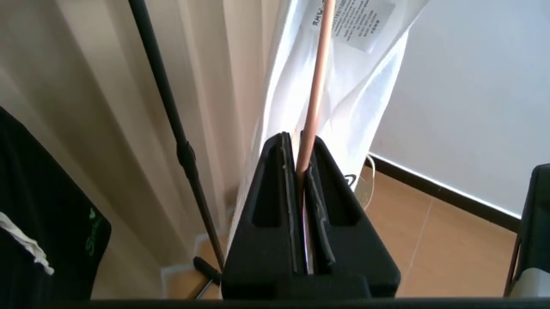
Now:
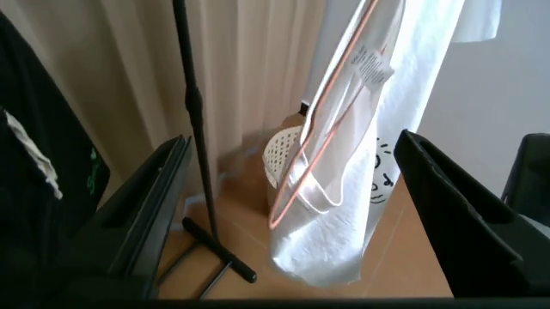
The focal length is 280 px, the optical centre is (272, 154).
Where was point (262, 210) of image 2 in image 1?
hidden
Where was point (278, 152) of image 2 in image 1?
hidden
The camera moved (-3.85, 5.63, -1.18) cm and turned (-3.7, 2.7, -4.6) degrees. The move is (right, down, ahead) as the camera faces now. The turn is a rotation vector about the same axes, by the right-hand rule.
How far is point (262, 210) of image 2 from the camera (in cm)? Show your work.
Match in image 1: hidden, so can't triangulate
Depth ≈ 132.2 cm
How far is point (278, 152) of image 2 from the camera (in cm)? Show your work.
Match in image 1: hidden, so can't triangulate
Depth ≈ 124.9 cm
